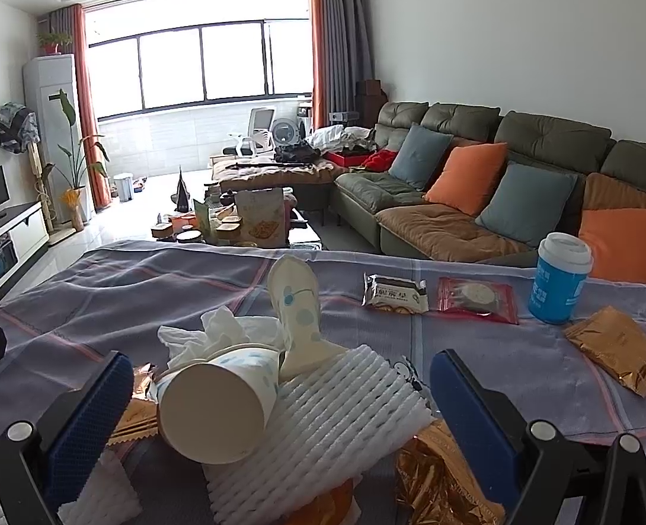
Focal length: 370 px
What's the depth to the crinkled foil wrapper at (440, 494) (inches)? 5.9 in
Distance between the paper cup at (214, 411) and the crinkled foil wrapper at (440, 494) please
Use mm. 121 mm
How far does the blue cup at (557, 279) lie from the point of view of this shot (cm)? 28.8 cm
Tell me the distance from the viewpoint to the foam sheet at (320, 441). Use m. 0.158 m
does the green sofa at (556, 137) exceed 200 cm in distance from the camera no
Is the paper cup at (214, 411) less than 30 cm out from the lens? yes
